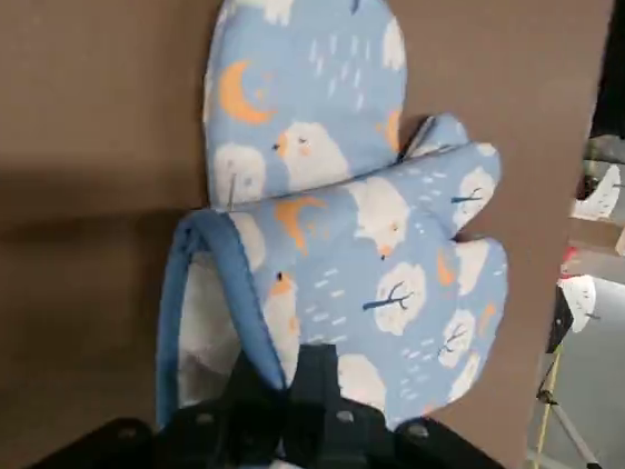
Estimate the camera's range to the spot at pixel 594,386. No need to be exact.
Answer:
About 277 centimeters
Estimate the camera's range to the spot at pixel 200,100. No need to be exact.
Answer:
About 18 centimeters
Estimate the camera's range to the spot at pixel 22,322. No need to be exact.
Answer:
About 16 centimeters
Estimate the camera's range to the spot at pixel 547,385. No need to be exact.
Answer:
About 234 centimeters
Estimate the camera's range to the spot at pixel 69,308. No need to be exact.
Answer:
About 17 centimeters
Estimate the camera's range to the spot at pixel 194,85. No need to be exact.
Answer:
About 18 centimeters
